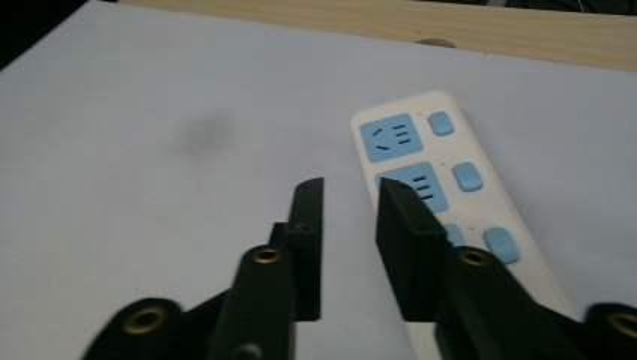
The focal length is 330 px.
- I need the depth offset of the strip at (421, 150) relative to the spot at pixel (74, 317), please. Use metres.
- roughly -0.032m
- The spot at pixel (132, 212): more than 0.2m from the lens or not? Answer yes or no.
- yes
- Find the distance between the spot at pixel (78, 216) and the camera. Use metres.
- roughly 0.280m
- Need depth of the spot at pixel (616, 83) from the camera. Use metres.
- roughly 0.223m
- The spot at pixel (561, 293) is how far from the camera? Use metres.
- roughly 0.129m
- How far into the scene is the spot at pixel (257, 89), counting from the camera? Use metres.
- roughly 0.310m
